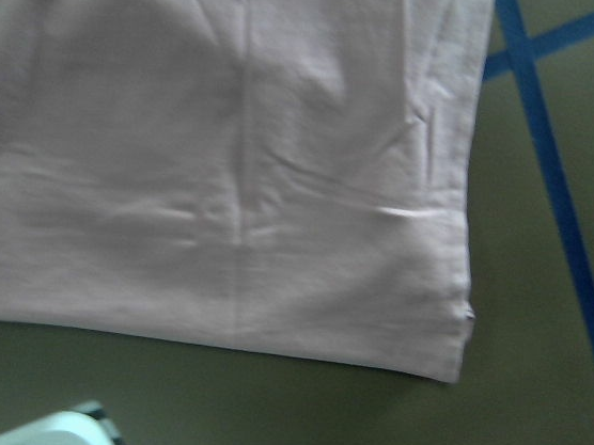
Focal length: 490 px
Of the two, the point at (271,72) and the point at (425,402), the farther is the point at (425,402).
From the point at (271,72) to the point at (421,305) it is 13 cm.
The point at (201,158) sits 23 cm from the camera.
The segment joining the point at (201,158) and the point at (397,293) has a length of 11 cm.
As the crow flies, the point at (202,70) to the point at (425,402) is 20 cm.
